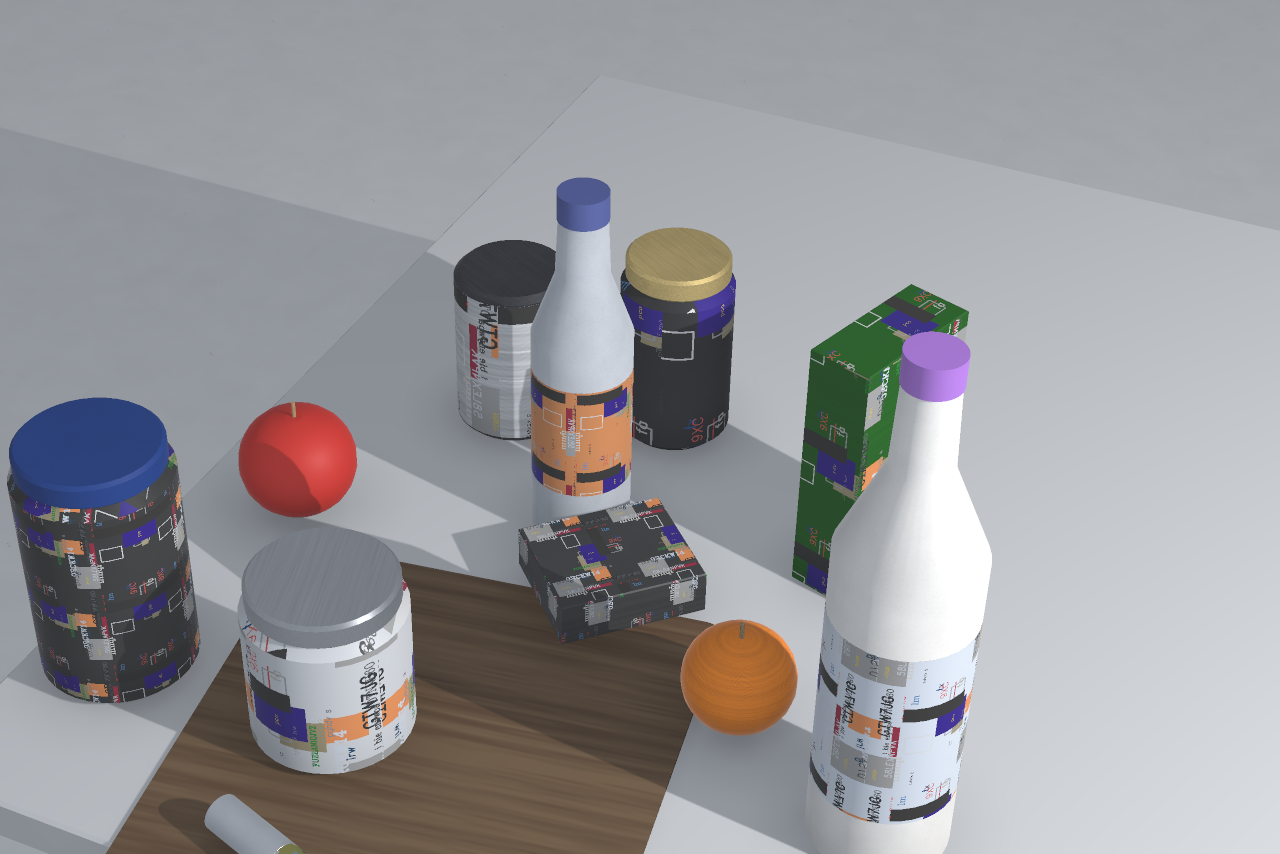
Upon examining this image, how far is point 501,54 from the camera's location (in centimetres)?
323.5

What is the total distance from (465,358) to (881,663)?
1.449 feet

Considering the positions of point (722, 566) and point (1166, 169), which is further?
point (1166, 169)

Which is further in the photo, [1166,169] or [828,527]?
[1166,169]

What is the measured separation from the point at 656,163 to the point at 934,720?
0.736 m

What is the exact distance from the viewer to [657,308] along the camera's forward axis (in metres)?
1.331

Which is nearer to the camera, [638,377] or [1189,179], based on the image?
[638,377]

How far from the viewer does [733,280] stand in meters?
1.357

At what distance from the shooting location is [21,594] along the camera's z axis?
225.3 centimetres

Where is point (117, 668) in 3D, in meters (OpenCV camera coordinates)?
(-0.282, 0.130, 1.182)

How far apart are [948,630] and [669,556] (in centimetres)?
28.1

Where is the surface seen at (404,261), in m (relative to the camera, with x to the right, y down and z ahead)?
(-0.299, -0.210, 2.777)

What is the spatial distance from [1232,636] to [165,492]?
611mm

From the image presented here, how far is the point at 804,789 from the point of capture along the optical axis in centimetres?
116.4

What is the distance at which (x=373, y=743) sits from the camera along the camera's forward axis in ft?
3.781

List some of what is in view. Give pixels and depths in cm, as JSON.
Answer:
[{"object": "can", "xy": [498, 333], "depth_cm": 135.0}, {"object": "box", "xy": [611, 570], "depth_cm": 125.8}]

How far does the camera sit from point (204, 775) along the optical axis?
1.160 m

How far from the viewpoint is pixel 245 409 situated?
2.517m
